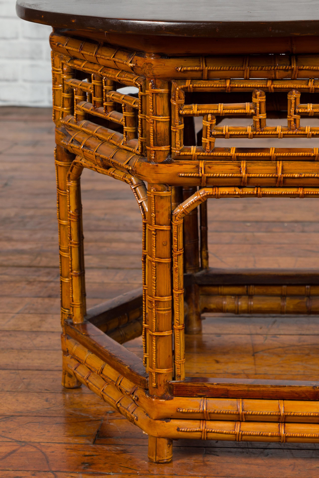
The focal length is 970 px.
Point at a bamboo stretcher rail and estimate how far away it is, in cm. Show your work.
Pixel: (93, 51)
Edge pixels: (49, 40), (133, 63)
Size in pixels = sqrt((133 - 49)^2 + (63 - 40)^2) = 87 px
Actual size: about 17.0 cm
Depth = focal length * actual size / size in pixels = 970 * 17.0 / 87 = 189.5 cm
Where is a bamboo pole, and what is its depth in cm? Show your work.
Pixel: (159, 287)
Edge pixels: (158, 184), (159, 395)
Size in pixels = sqrt((159 - 158)^2 + (395 - 184)^2) = 211 px
Actual size: about 41.6 cm
Depth = focal length * actual size / size in pixels = 970 * 41.6 / 211 = 191.2 cm
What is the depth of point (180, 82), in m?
1.792
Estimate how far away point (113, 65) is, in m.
1.869
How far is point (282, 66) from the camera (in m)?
1.767
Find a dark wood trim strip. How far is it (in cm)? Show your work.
Pixel: (115, 307)
Edge pixels: (87, 320), (142, 295)
Size in pixels = sqrt((142 - 87)^2 + (320 - 295)^2) = 60 px
Actual size: about 14.6 cm
Depth = focal length * actual size / size in pixels = 970 * 14.6 / 60 = 236.0 cm
